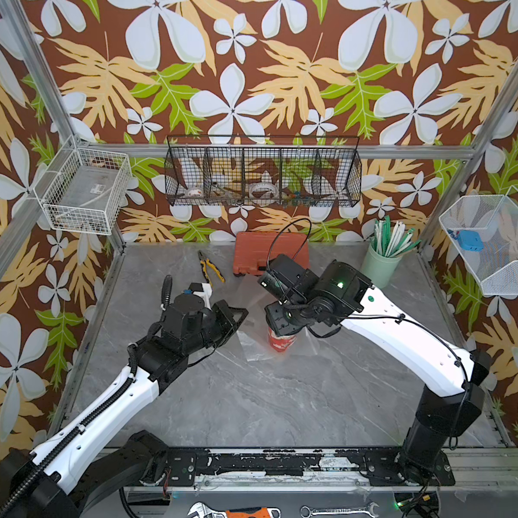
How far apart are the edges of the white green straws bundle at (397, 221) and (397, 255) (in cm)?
10.8
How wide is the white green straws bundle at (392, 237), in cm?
12.1
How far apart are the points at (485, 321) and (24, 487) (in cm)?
109.6
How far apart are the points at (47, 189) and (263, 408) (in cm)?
78.8
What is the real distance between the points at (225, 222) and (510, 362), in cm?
96.2
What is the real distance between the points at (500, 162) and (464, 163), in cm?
11.9
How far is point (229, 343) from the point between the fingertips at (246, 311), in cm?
8.8
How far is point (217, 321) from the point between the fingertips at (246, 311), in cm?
11.2
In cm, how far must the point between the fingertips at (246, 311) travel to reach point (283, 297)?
24.7
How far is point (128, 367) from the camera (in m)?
0.526
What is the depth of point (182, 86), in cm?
82.7
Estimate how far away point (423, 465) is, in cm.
62.3
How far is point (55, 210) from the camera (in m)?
0.763
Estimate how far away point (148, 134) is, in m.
0.932
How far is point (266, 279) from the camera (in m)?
0.519
